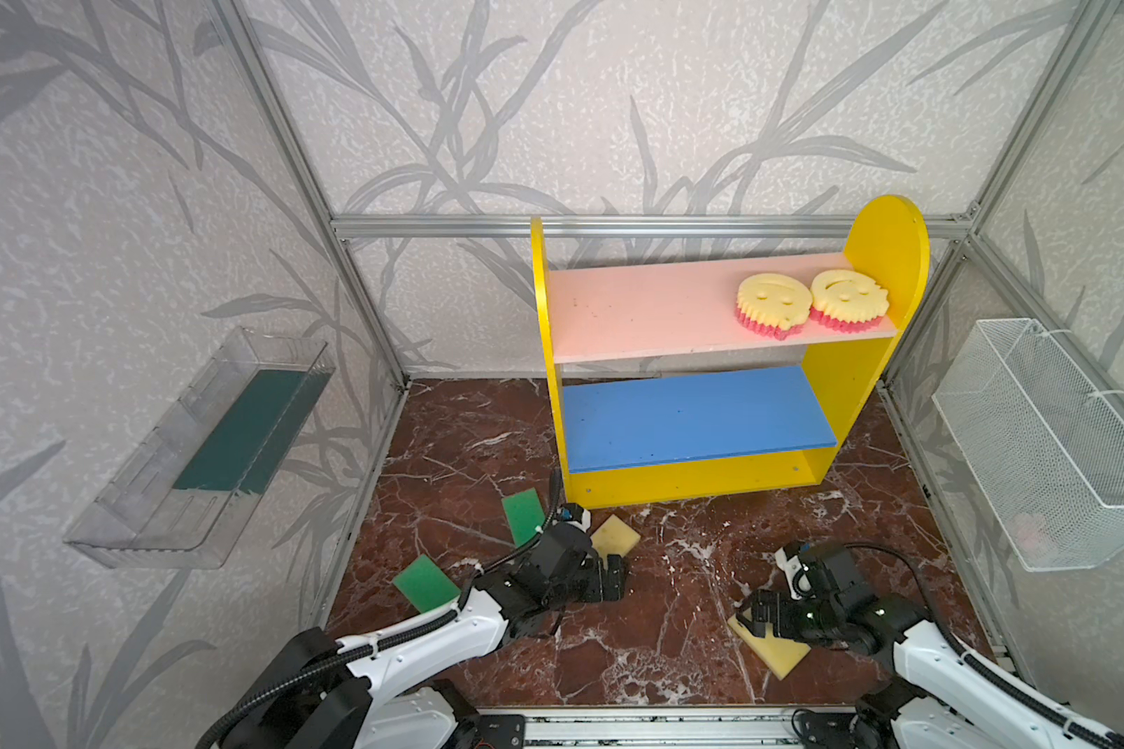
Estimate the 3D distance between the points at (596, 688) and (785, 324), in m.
0.616
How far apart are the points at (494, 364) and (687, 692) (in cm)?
83.9
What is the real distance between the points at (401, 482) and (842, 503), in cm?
88.8
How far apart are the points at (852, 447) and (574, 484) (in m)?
0.600
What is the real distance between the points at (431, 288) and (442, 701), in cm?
79.1
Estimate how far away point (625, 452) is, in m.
0.921
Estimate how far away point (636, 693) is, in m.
0.799
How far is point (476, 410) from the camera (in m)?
1.181
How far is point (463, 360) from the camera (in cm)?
124.8
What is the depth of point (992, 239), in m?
0.950
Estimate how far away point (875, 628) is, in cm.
59.8
